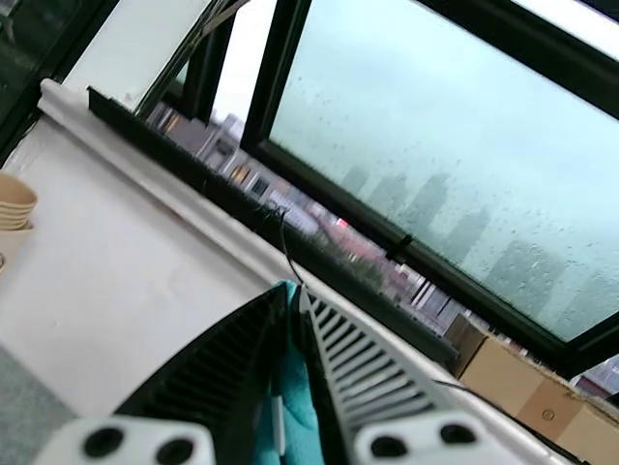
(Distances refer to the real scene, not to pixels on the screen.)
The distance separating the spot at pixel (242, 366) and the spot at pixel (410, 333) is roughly 368mm.
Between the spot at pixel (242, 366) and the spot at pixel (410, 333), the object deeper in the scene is the spot at pixel (410, 333).
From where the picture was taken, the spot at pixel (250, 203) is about 475mm away.
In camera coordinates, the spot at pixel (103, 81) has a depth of 616mm.
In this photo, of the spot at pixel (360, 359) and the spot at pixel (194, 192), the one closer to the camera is the spot at pixel (360, 359).
